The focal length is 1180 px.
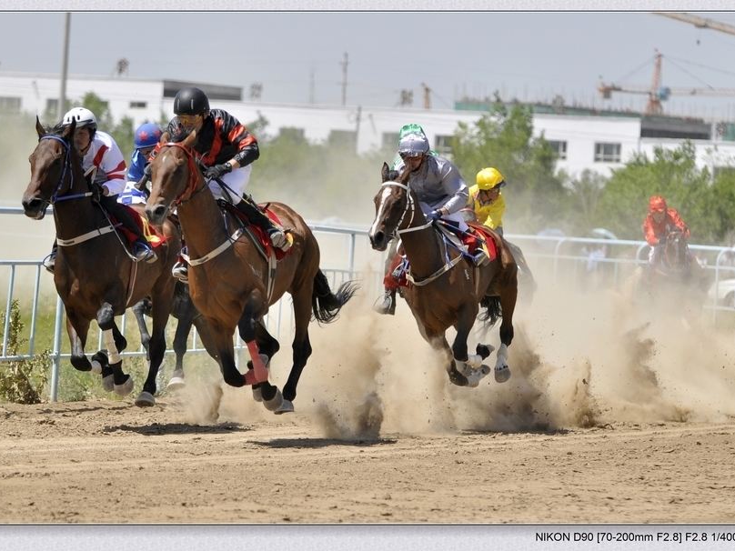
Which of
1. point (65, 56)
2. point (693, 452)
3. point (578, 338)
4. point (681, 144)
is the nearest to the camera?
point (693, 452)

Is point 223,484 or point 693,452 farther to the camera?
point 693,452

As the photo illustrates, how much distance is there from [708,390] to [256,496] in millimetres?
8887

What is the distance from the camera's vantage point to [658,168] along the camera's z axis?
42.9 m

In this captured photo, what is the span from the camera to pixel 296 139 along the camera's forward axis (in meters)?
57.7

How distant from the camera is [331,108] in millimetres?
57854

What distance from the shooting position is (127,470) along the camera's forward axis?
9612 millimetres

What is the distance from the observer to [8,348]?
1299cm

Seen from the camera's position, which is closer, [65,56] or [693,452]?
[693,452]

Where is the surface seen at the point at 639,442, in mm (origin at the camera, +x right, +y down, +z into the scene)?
(2749, 1684, 11915)

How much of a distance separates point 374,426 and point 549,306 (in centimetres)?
895

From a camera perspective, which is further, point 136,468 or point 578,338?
point 578,338

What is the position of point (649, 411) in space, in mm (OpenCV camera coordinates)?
(3330, 1603, 13920)

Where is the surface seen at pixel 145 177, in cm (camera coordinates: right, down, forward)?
(-202, -89, 1075)

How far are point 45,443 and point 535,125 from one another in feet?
158

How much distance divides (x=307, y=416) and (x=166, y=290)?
2143 millimetres

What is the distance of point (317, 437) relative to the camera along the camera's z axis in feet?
38.8

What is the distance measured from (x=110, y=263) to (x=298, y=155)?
44.1 meters

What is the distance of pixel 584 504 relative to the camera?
8749 mm

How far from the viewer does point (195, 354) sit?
631 inches

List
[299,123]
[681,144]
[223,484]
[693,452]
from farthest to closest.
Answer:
[299,123], [681,144], [693,452], [223,484]

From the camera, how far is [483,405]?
13321 millimetres

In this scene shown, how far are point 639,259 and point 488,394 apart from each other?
10.3 meters
